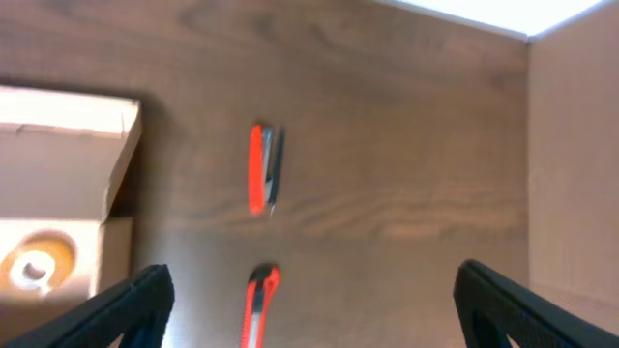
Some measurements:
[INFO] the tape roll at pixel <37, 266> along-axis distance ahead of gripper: 18 centimetres
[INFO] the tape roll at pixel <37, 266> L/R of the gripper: Left
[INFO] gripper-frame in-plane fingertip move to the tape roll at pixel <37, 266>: Left 28 centimetres, down 15 centimetres
